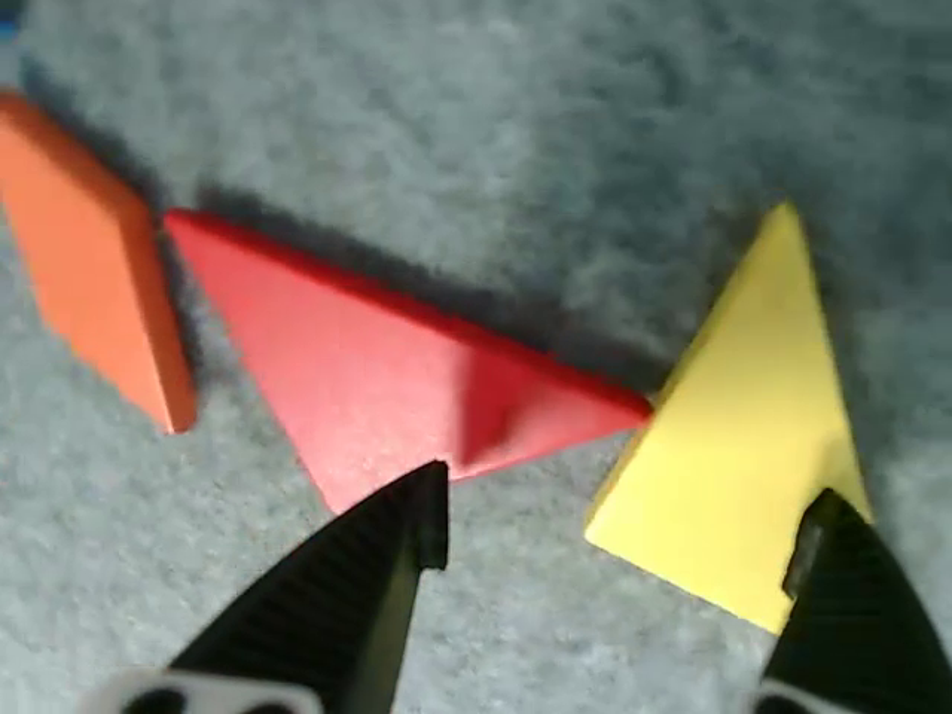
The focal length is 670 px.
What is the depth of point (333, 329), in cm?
12.5
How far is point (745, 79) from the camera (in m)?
0.106
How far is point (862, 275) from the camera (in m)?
0.113
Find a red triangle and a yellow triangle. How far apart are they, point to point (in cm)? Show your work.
Red triangle: at (381, 386), depth ≈ 12.8 cm
Yellow triangle: at (705, 497), depth ≈ 12.3 cm
Difference in the image plane ≈ 6.4 cm
Depth difference = 12.8 - 12.3 = 0.5 cm
Straight-line distance = √(difference in the image plane² + depth difference²) = √(6.4² + 0.5²) = 6.4 cm
